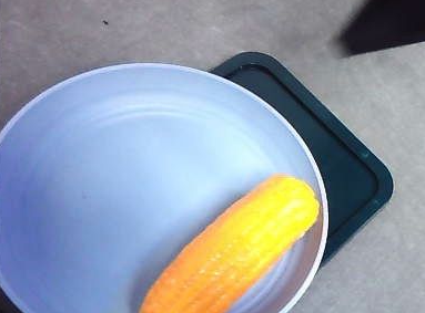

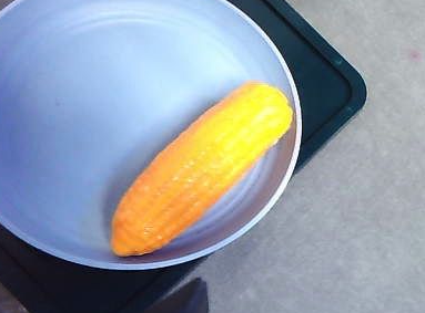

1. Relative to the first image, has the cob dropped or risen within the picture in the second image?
risen
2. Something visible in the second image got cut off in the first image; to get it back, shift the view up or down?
down
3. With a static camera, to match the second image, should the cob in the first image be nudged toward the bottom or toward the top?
toward the top
